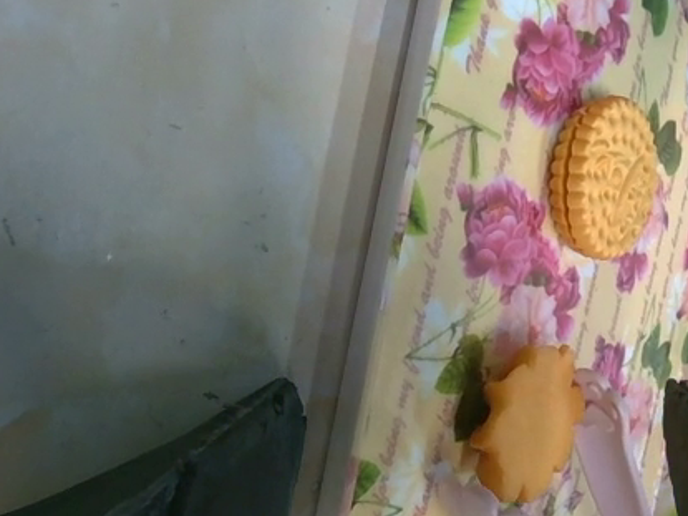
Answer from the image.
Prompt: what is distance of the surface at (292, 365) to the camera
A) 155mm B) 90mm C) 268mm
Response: A)

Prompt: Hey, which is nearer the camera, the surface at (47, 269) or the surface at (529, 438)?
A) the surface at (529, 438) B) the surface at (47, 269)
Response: B)

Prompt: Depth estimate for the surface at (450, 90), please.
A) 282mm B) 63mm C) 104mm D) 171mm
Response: D)

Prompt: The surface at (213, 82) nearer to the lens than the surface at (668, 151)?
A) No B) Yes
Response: B)

